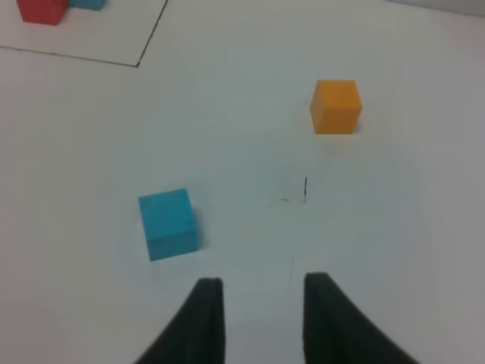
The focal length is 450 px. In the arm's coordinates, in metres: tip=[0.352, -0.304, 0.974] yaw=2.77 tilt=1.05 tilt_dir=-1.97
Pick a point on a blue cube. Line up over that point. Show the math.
Blue cube: pixel (168, 223)
Where the gripper would land: below the picture
Offset right in the picture ≈ -0.053 m
Offset up in the picture ≈ 0.149 m
Picture right, in the arm's axes = (cos(yaw), sin(yaw)) = (cos(2.77), sin(2.77)) = (-0.932, 0.363)
Picture up, in the arm's axes = (-sin(yaw), cos(yaw)) = (-0.363, -0.932)
Move = offset right * picture right + offset up * picture up = -0.053 * (-0.932, 0.363) + 0.149 * (-0.363, -0.932) = (-0.005, -0.158) m
Goal = tip + move = (0.352, -0.304) + (-0.005, -0.158) = (0.347, -0.462) m
Distance to move = sqrt((-0.005)^2 + (-0.158)^2) = 0.158 m
Lined up before moving (within 0.02 m)? 0.158 >= 0.02, so no
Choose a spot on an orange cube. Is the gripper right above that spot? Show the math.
Orange cube: pixel (336, 107)
Where the gripper would land: below the picture
Offset right in the picture ≈ 0.099 m
Offset up in the picture ≈ 0.286 m
Picture right, in the arm's axes = (cos(yaw), sin(yaw)) = (cos(2.77), sin(2.77)) = (-0.932, 0.363)
Picture up, in the arm's axes = (-sin(yaw), cos(yaw)) = (-0.363, -0.932)
Move = offset right * picture right + offset up * picture up = 0.099 * (-0.932, 0.363) + 0.286 * (-0.363, -0.932) = (-0.196, -0.231) m
Goal = tip + move = (0.352, -0.304) + (-0.196, -0.231) = (0.156, -0.535) m
Distance to move = sqrt((-0.196)^2 + (-0.231)^2) = 0.303 m
Lined up (within 0.02 m)? 0.303 >= 0.02, so no
